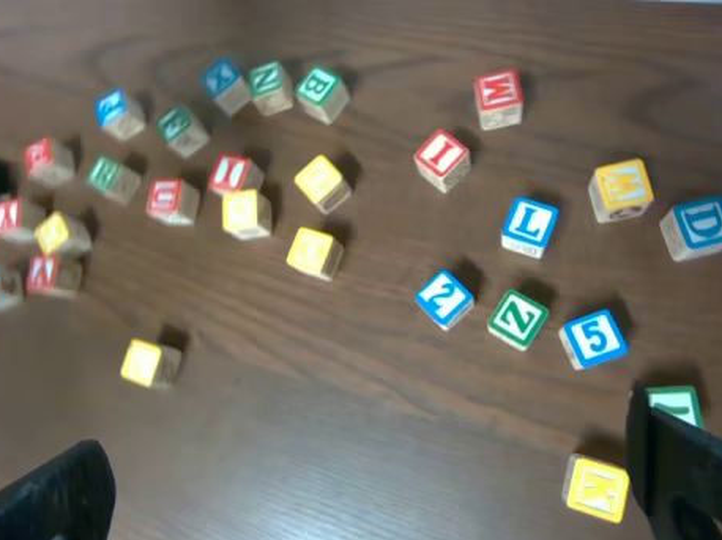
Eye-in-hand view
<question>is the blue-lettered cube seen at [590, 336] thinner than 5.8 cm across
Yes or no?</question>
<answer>Yes.</answer>
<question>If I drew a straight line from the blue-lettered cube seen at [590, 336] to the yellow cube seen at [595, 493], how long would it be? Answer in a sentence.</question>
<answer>The direct distance between the blue-lettered cube seen at [590, 336] and the yellow cube seen at [595, 493] works out to 9.4 cm.</answer>
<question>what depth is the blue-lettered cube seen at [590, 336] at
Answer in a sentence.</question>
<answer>From the lens, the blue-lettered cube seen at [590, 336] is about 32.2 cm away.</answer>
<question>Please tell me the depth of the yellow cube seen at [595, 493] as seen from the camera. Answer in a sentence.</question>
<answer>From where the picture was taken, the yellow cube seen at [595, 493] is about 30.3 cm away.</answer>
